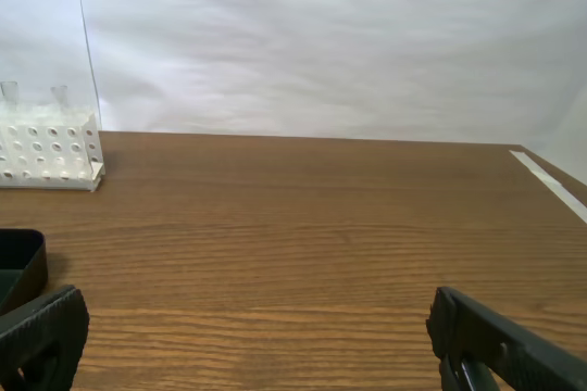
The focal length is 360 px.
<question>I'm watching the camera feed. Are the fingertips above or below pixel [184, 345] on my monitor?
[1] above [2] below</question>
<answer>[1]</answer>
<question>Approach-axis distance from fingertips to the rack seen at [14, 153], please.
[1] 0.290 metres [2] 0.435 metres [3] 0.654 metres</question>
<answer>[1]</answer>
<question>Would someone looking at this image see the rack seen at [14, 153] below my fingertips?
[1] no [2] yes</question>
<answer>[1]</answer>
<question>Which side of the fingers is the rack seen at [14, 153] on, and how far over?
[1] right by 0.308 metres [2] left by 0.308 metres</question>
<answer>[2]</answer>
